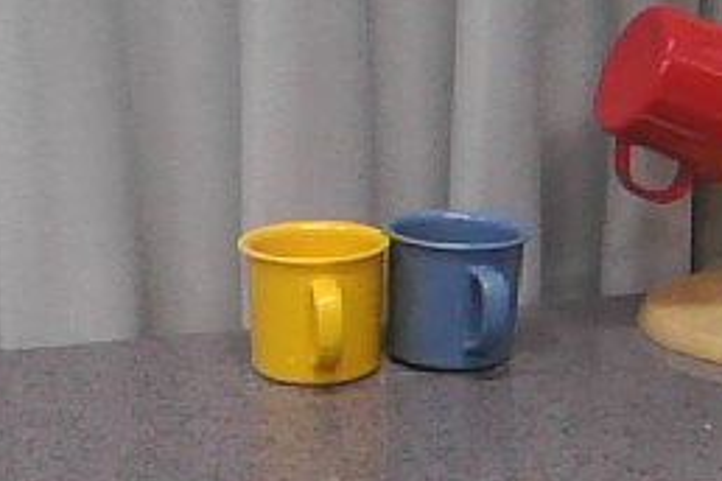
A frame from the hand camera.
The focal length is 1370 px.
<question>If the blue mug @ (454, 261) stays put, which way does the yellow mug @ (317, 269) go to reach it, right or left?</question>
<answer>right</answer>
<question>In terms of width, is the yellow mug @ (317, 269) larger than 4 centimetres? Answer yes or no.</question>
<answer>Yes.</answer>
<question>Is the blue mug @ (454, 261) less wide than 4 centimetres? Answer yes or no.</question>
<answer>No.</answer>
